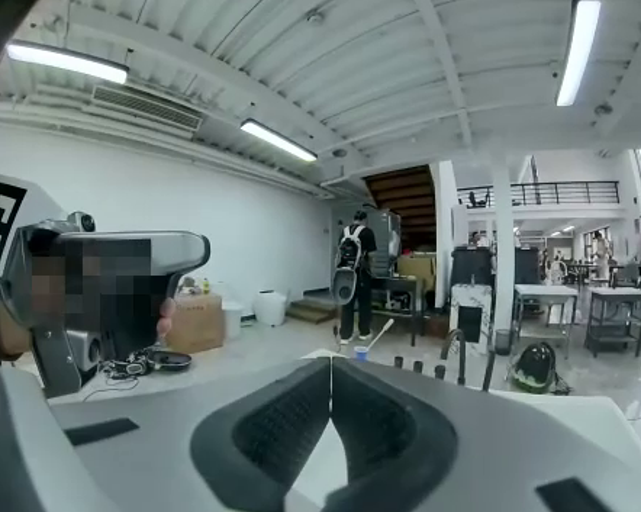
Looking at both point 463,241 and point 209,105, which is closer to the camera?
point 209,105

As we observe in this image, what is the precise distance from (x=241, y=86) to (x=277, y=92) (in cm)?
43.0

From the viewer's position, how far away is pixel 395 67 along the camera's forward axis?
59.69 inches

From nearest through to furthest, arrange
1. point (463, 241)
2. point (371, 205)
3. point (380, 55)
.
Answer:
point (380, 55) < point (463, 241) < point (371, 205)

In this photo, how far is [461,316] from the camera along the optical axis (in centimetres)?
213.9

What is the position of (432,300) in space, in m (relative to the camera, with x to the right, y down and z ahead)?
(1.721, 0.702, 3.086)

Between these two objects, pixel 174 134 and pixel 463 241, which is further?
pixel 463 241

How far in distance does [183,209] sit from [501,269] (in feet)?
13.934

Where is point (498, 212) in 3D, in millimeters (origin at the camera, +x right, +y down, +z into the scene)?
(2235, -545, 2242)

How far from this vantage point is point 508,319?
6.848 feet

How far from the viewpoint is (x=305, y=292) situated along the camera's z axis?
4.611 m

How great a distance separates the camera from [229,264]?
10.951ft

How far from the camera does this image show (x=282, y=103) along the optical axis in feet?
6.709

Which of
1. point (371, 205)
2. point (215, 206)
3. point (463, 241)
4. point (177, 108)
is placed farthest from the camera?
point (371, 205)

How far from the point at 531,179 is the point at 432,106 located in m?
6.442

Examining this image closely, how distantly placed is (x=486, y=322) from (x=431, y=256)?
1.317 m

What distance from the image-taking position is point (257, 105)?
213.6cm

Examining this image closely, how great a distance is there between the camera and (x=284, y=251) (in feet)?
13.777

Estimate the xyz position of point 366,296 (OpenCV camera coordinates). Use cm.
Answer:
(57.6, 51.9, 271.1)

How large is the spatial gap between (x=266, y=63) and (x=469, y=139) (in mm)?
2514

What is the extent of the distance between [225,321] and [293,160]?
2.788m

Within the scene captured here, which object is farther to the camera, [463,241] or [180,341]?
[463,241]

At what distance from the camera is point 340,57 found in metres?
1.471
